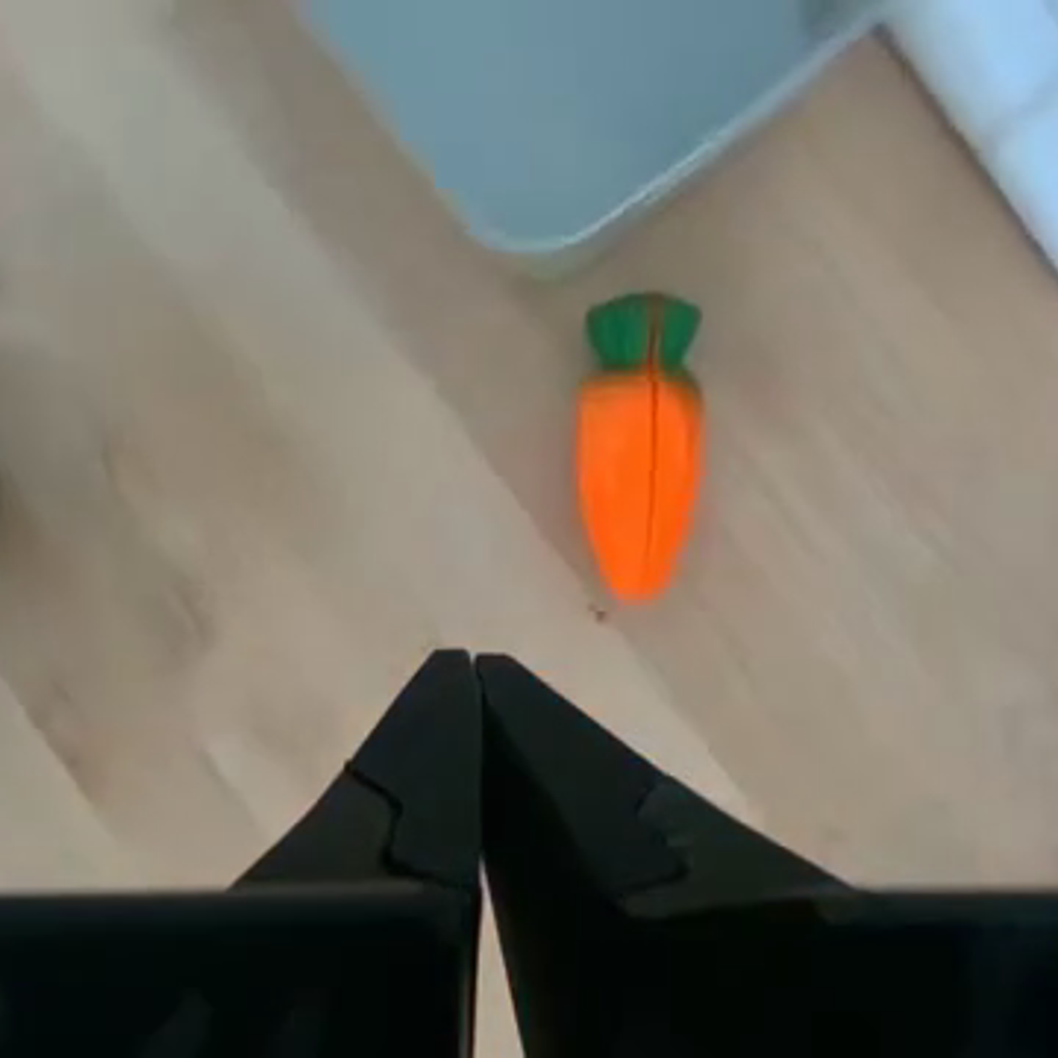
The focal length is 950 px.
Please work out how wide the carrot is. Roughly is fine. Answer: 36 millimeters
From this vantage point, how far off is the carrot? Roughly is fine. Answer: 276 millimeters
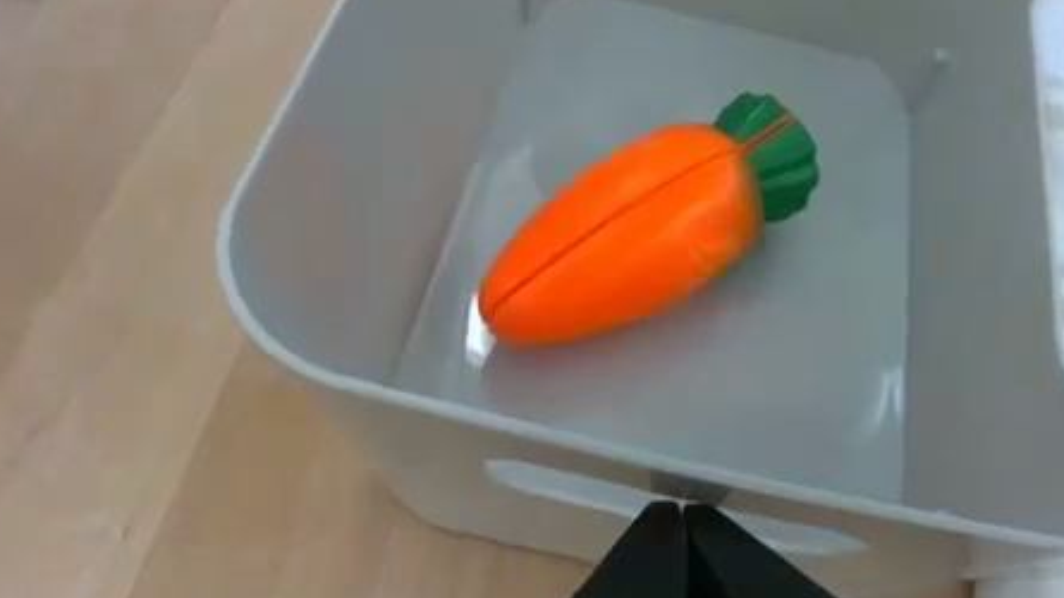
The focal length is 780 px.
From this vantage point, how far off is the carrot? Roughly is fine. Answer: 169 millimeters
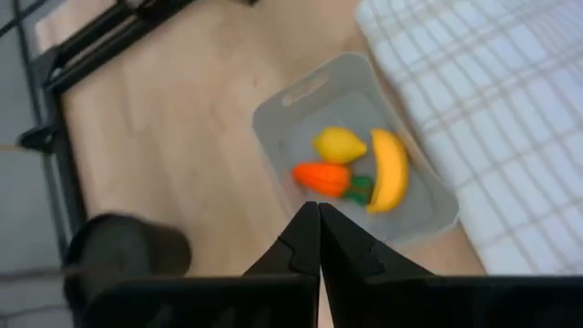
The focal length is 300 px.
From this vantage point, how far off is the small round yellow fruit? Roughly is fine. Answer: 326 millimeters
